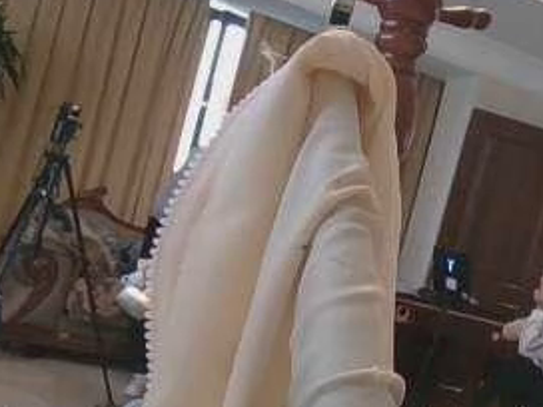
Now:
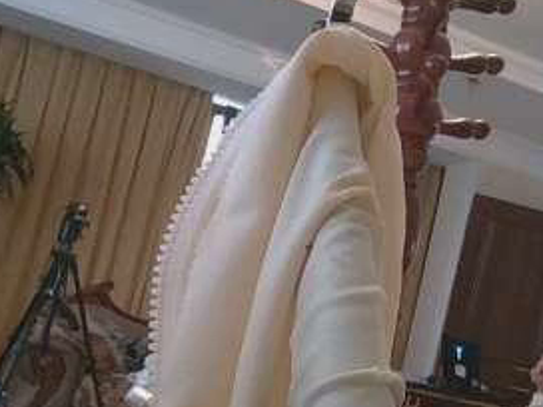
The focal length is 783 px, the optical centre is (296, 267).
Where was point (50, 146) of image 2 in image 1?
[43, 46]
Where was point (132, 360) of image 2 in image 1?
[125, 264]
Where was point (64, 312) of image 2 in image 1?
[58, 214]
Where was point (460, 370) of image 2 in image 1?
[451, 283]
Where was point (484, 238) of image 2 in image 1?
[481, 154]
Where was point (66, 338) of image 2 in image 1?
[60, 241]
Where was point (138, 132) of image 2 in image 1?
[133, 35]
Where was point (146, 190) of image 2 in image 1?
[141, 95]
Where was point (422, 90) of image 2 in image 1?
out of view
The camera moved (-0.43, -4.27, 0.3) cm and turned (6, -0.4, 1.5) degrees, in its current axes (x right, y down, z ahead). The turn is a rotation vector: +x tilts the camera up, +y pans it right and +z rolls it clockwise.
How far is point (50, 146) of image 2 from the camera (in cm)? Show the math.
Same point in image 1: (43, 46)
Lens distortion: small
Without the rotation = (43, 46) rotated by (-6, 0.4, -1.5) degrees = (50, 139)
Parallax in y = 139 − 146 = -7 px, too small to triangulate
Depth ≈ 447.2 cm
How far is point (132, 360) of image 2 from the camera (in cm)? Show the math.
Same point in image 1: (125, 264)
Lens distortion: small
Without the rotation = (125, 264) rotated by (-6, 0.4, -1.5) degrees = (131, 351)
Parallax in y = 351 − 360 = -9 px, too small to triangulate
Depth ≈ 380.5 cm
